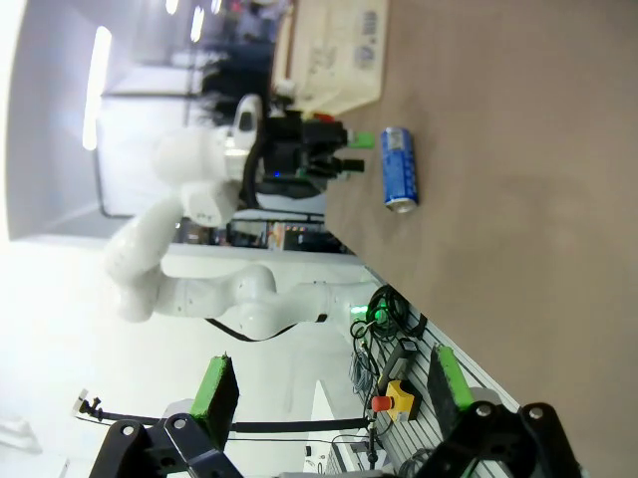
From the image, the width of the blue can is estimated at 5.1 cm.
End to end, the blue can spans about 14.0 cm.
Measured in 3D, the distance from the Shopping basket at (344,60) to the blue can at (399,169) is 30.1 cm.
